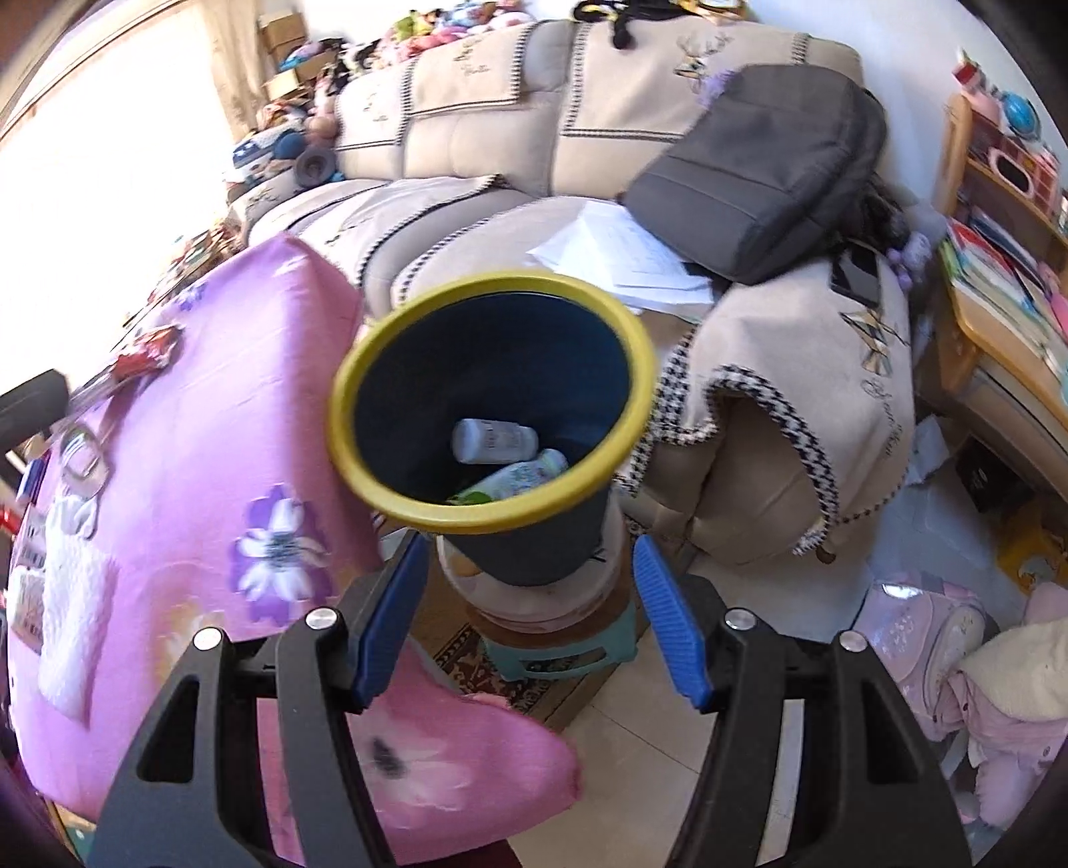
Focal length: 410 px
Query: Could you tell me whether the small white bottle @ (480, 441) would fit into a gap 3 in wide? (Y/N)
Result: Y
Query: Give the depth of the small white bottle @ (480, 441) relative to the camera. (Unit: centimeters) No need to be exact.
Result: It's roughly 41 cm from the lens.
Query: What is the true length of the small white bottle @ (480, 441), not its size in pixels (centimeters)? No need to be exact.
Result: 9 cm end to end.
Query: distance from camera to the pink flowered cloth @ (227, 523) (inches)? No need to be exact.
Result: That's 7 in.
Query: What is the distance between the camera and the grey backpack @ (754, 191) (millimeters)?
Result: The camera is 397 mm from the grey backpack @ (754, 191).
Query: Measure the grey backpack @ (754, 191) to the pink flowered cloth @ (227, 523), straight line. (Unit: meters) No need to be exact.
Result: I'd say 0.62 m.
